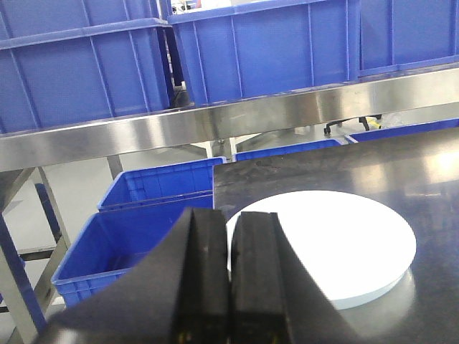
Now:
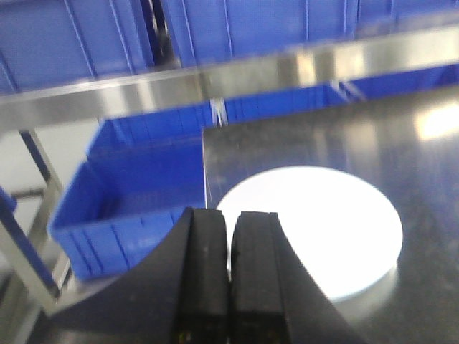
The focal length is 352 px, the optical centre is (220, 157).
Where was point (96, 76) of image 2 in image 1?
[115, 116]
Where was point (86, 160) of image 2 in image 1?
[97, 212]
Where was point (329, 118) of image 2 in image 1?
[338, 155]
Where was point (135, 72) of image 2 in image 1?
[151, 112]
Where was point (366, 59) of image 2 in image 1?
[370, 101]
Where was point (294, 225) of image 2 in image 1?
[303, 242]
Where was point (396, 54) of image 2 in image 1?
[400, 96]
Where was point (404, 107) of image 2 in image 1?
[412, 145]
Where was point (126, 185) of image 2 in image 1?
[135, 240]
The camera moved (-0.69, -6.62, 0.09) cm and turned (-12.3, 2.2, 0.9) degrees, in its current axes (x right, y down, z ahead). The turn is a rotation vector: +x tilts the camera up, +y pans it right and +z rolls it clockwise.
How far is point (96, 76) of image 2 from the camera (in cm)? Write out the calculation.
In image 1: (115, 116)
Lens distortion: small
Corrected for the turn = (115, 116) rotated by (12.3, -2.2, -0.9) degrees = (93, 37)
Parallax in y = 37 - 76 = -39 px
Pixels from centre = 37 - 157 = -120 px
Depth = (focal length × move down - pixels from centre × move ahead) / parallax = (352 × (-6.62) - (-120) × 0.09) / (-39) = (-2330.24 - (-10.8)) / (-39) = -2319.44 / (-39) = 59.5 cm
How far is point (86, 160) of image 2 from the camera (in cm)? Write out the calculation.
In image 1: (97, 212)
Lens distortion: small
Corrected for the turn = (97, 212) rotated by (12.3, -2.2, -0.9) degrees = (83, 138)
Parallax in y = 138 - 160 = -22 px
Pixels from centre = 138 - 157 = -19 px
Depth = (focal length × move down - pixels from centre × move ahead) / parallax = (352 × (-6.62) - (-19) × 0.09) / (-22) = (-2330.24 - (-1.71)) / (-22) = -2328.53 / (-22) = 105.8 cm
